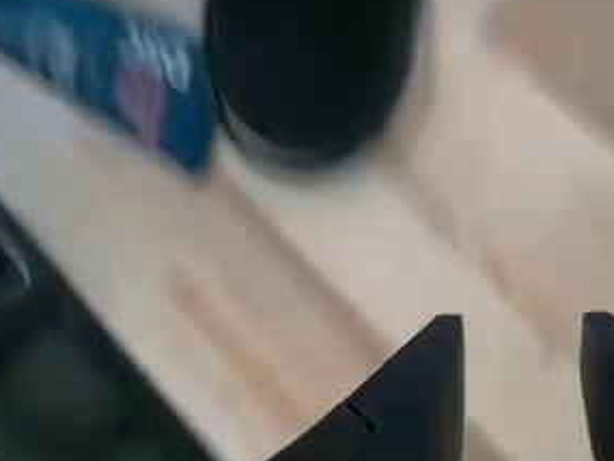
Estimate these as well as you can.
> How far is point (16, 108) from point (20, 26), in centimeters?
6.1
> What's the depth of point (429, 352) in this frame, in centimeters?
8.7
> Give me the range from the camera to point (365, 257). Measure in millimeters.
210
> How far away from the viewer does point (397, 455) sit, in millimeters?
63
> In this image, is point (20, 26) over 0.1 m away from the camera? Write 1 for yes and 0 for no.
1
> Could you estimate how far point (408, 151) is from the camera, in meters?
0.193
